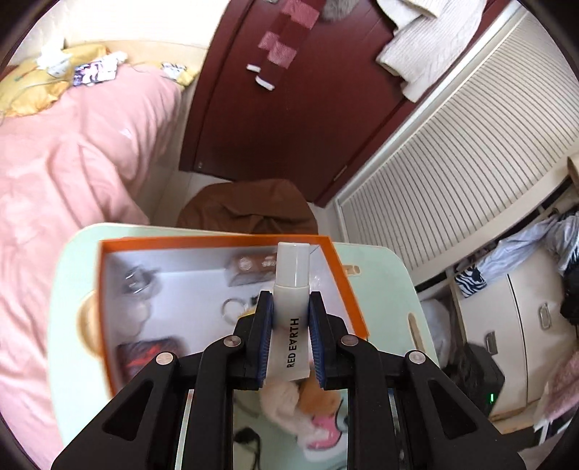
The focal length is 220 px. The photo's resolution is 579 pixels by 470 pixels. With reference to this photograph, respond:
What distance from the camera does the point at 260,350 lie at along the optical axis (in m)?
0.07

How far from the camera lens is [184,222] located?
61.9 centimetres

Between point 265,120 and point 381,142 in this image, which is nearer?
point 265,120

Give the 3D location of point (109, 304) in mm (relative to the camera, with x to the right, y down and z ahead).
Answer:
(-161, 56, 148)

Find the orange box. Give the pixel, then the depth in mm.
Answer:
[344,286], 233 mm

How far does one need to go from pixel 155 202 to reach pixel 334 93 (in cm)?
78.7

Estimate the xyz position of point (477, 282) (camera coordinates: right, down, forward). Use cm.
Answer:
(53.9, 11.6, 45.4)

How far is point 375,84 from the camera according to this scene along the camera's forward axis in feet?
2.06

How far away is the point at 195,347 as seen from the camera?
0.19 m

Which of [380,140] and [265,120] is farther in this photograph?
[380,140]

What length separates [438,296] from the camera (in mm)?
672

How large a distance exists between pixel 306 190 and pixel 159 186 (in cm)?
70.3

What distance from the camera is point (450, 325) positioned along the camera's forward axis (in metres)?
0.61

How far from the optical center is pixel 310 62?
0.56m

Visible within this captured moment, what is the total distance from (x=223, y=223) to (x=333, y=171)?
618 mm

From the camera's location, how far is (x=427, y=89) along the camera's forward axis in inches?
23.31

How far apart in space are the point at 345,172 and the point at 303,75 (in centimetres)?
52.3

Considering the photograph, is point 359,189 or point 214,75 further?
point 359,189
